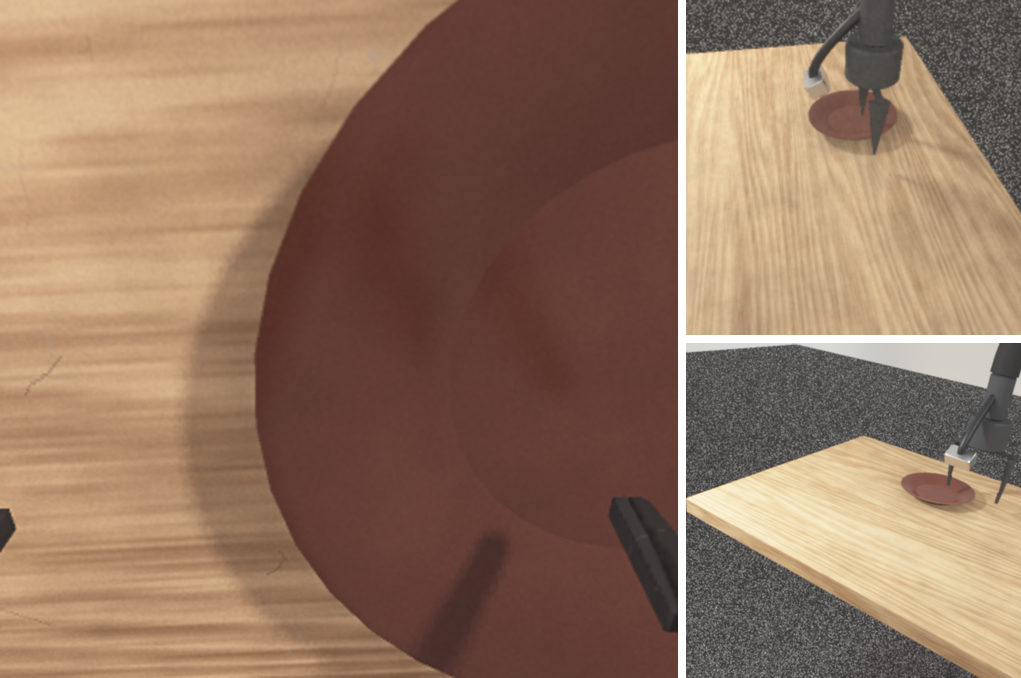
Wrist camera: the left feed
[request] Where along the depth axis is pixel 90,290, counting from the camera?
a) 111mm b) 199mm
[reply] a
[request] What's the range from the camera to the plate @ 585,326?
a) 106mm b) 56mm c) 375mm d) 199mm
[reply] a
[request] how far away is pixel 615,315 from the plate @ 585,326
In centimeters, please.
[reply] 0.5cm
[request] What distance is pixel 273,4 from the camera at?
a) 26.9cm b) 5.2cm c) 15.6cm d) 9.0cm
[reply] d
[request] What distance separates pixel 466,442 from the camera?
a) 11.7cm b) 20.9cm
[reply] a
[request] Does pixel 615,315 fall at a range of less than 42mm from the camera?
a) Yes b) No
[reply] b
